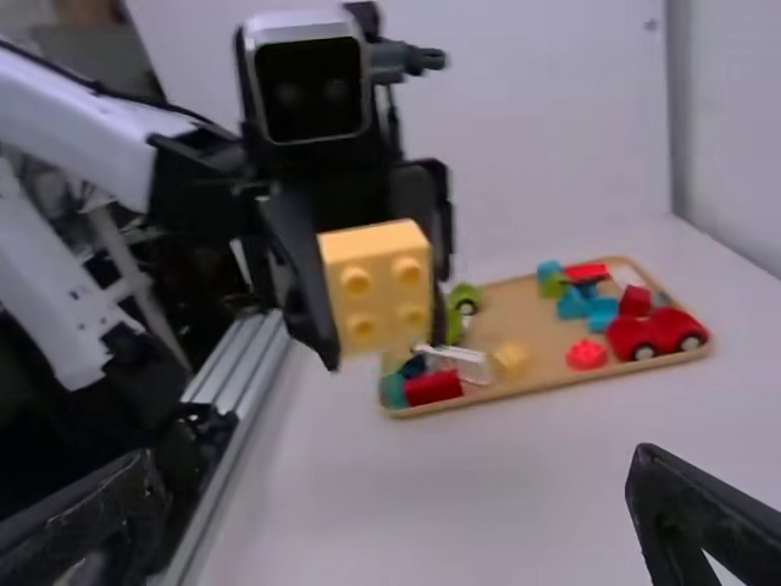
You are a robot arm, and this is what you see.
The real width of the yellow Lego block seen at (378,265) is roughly 0.031 metres.
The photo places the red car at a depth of 0.512 metres.
